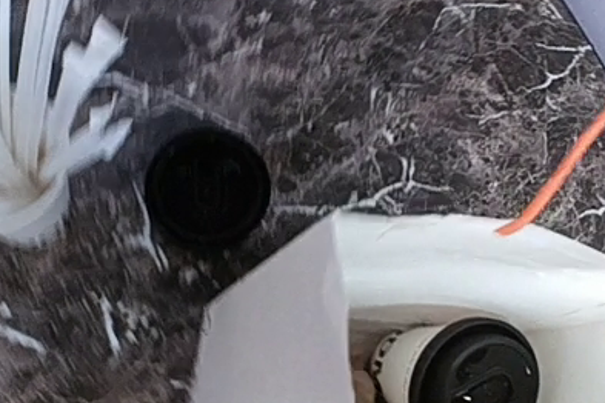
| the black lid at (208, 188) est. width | 3.5 inches |
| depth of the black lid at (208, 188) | 15.3 inches |
